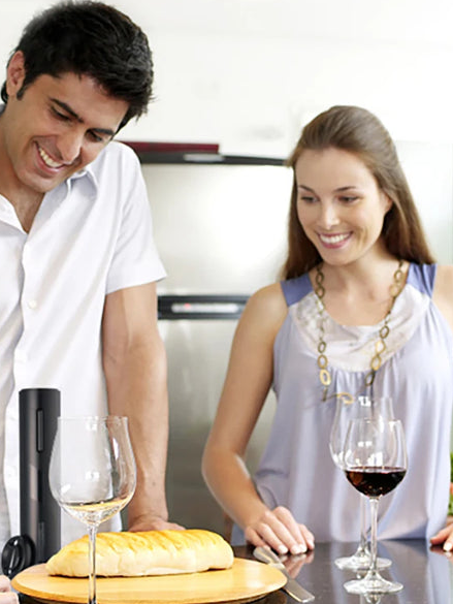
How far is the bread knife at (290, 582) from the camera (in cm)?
148.9
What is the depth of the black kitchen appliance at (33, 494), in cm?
157.4
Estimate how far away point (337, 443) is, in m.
1.594
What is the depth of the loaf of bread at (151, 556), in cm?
144.8
